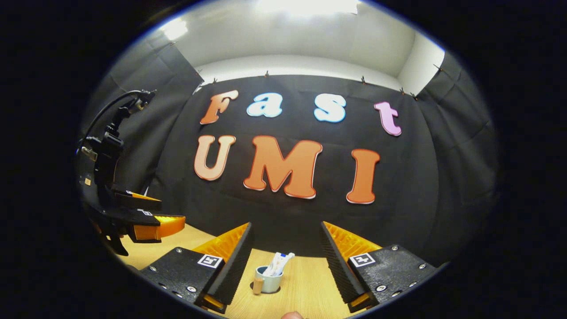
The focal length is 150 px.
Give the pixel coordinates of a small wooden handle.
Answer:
(256, 286)

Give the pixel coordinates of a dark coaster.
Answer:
(277, 290)

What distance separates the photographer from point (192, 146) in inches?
29.38

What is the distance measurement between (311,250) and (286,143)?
1.947 ft

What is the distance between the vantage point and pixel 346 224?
1.762 ft

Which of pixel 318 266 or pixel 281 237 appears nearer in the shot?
pixel 318 266

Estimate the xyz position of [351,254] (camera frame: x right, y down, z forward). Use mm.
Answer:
(50, 75, 76)

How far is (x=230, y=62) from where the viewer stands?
0.984 m

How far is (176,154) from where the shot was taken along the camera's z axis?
72.7cm

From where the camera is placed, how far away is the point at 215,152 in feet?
2.348

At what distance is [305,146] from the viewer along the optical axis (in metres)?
0.644

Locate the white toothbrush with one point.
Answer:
(288, 257)

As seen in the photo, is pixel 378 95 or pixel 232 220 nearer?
pixel 232 220

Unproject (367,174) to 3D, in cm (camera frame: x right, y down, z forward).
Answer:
(37.9, 5.5, 56.7)

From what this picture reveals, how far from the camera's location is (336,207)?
56.1 cm

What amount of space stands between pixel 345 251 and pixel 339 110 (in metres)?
0.771

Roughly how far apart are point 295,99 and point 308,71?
396mm

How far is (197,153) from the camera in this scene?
73.1cm

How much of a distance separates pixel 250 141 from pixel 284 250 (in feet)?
2.091

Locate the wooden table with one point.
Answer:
(310, 288)

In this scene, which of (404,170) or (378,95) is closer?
(404,170)
